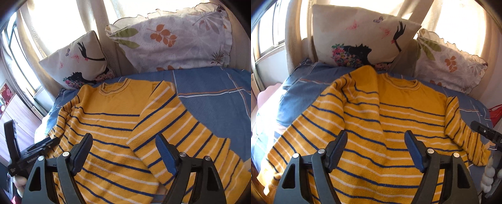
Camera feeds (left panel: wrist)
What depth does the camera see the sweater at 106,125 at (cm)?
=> Maybe 24.5 cm.
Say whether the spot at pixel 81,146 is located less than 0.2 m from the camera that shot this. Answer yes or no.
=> Yes.
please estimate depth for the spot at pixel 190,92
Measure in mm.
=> Close to 219 mm.
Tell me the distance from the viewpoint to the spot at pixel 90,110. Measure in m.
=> 0.306 m.
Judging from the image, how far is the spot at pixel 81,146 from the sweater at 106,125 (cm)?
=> Best guess: 16.2 cm.
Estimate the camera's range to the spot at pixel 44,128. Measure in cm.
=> About 37.1 cm from the camera.
